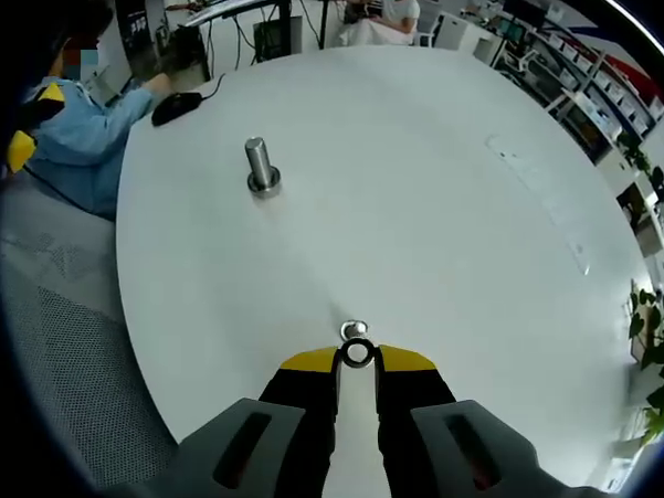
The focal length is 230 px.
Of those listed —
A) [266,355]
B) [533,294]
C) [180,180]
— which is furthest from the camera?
[180,180]

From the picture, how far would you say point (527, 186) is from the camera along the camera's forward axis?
276 mm

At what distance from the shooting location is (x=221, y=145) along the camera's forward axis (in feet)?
0.91

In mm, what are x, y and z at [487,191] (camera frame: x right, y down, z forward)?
(211, -78, 261)

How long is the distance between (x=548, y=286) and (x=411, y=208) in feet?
0.73

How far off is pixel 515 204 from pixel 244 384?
394 mm

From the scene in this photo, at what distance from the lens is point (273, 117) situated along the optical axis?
0.30m

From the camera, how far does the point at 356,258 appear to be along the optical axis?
217mm

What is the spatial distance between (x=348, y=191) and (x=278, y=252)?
9.9cm

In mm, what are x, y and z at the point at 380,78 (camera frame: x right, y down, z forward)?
(90, -341, 370)

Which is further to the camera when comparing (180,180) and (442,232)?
(180,180)

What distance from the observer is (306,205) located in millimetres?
238

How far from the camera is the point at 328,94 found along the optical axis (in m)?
0.33

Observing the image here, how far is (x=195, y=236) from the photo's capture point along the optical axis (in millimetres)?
220

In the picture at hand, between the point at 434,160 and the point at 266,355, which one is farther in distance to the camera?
the point at 434,160

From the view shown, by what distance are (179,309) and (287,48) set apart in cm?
84.0

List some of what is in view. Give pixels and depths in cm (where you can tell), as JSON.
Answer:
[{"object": "black computer mouse", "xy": [180, 105], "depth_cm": 30.4}, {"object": "mesh-backed chair", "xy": [58, 313]}, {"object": "desk", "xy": [444, 202], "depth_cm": 24.7}, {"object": "washer", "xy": [356, 355]}]

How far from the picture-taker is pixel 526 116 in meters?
0.40
